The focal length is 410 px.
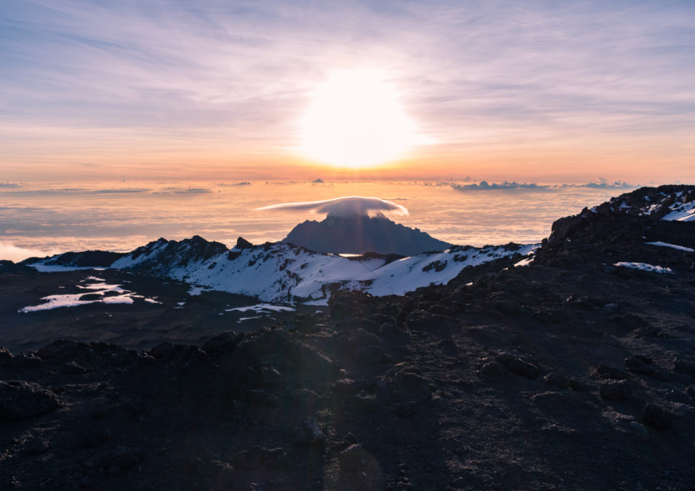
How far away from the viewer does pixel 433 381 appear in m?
11.7

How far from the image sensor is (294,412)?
32.3 feet

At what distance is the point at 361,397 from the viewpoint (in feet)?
34.2

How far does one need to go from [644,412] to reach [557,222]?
47958 millimetres

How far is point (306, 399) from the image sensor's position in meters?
10.5

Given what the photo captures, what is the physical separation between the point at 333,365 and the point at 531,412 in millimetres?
5738

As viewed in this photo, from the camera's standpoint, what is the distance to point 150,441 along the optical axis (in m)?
8.22

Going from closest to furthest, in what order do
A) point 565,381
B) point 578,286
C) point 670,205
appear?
point 565,381
point 578,286
point 670,205

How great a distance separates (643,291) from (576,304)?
5472 mm

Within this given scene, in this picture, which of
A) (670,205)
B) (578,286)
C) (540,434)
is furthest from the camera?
(670,205)

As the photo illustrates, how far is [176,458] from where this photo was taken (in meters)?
7.78

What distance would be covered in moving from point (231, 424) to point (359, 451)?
9.76ft

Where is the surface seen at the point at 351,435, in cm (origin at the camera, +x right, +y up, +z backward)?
(10, -412, -877)

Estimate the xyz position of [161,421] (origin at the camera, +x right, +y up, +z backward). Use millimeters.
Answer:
(-4044, -3851, -8933)

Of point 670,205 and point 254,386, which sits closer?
point 254,386

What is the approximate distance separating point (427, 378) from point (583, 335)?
300 inches

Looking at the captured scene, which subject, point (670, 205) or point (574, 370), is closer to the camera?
point (574, 370)

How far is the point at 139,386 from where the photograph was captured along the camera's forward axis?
10124mm

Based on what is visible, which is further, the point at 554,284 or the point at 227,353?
the point at 554,284

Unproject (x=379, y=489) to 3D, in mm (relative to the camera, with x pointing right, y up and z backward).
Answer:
(592, -4428, -7328)

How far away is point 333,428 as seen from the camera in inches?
367

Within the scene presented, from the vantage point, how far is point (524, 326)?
1635cm

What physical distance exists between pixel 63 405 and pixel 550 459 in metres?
10.5
